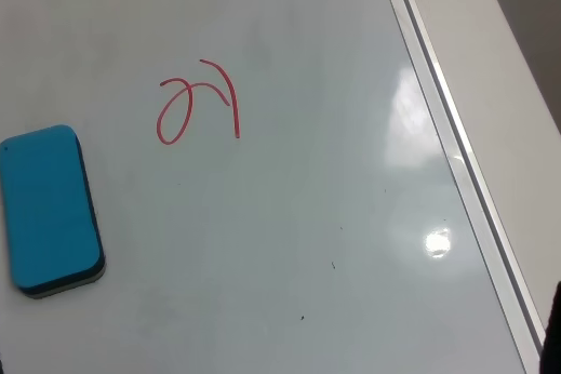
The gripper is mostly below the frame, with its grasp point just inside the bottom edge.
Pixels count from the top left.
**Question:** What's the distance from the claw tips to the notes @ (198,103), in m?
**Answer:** 0.354m away.

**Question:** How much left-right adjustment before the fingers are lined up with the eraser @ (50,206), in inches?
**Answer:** About 5.1in left.

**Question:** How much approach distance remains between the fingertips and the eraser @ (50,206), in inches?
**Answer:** 10.5in or so.

